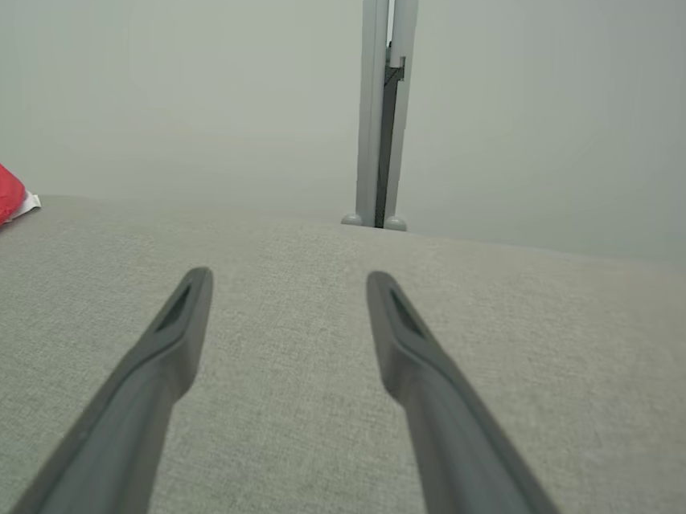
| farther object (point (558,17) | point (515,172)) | point (515,172) |
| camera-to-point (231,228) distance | 40.6 centimetres |
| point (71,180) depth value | 82.1 centimetres |
